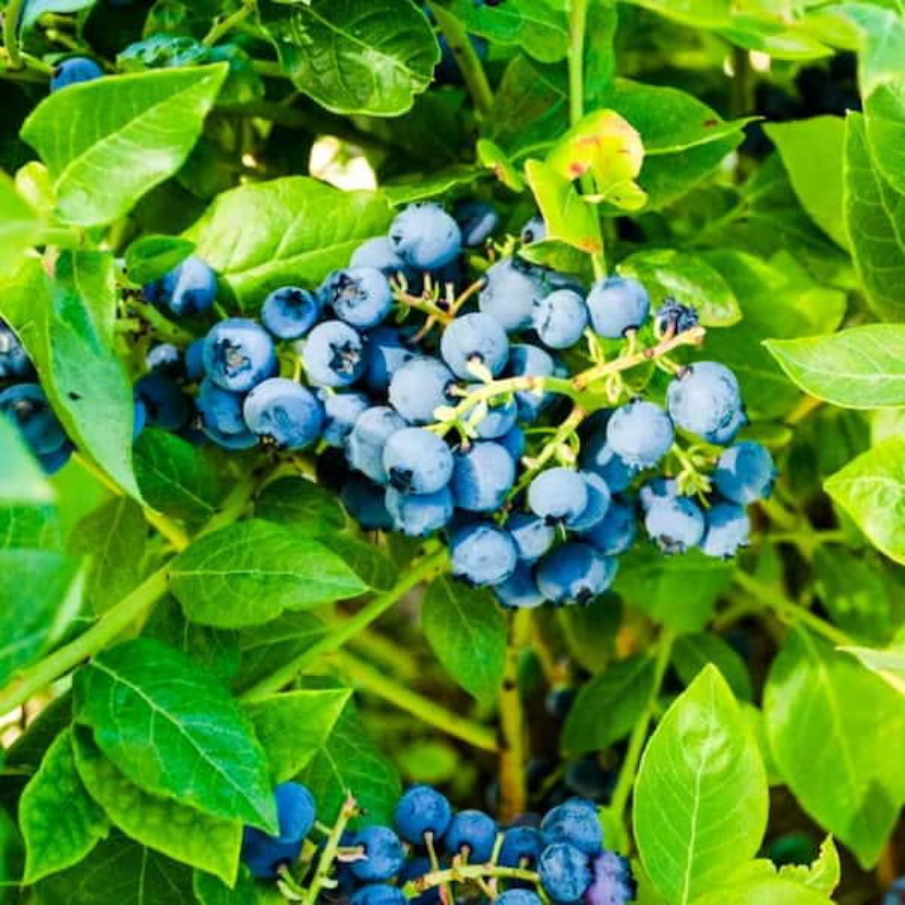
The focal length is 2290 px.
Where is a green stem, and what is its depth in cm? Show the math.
Location: (349, 626)
Edges: (243, 699), (445, 555)
Size in pixels = sqrt((445 - 243)^2 + (699 - 555)^2) = 248 px
Actual size: about 6.4 cm
Distance = focal length * actual size / size in pixels = 2290 * 6.4 / 248 = 59.1 cm
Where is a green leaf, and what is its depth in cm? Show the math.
Location: (700, 792)
Edges: (682, 904), (712, 665)
Size in pixels = sqrt((712 - 682)^2 + (904 - 665)^2) = 241 px
Actual size: about 5.4 cm
Distance = focal length * actual size / size in pixels = 2290 * 5.4 / 241 = 51.3 cm
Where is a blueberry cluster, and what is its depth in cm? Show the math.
Location: (475, 406)
Edges: (145, 293), (770, 487)
Size in pixels = sqrt((770 - 145)^2 + (487 - 293)^2) = 654 px
Actual size: about 15.3 cm
Distance = focal length * actual size / size in pixels = 2290 * 15.3 / 654 = 53.6 cm
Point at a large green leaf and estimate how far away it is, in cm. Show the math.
Location: (119, 138)
Edges: (53, 177), (227, 71)
Size in pixels = sqrt((227 - 53)^2 + (177 - 71)^2) = 204 px
Actual size: about 4.2 cm
Distance = focal length * actual size / size in pixels = 2290 * 4.2 / 204 = 47.1 cm
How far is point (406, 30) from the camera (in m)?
0.556
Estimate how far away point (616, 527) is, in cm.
56.0
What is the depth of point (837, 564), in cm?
69.2
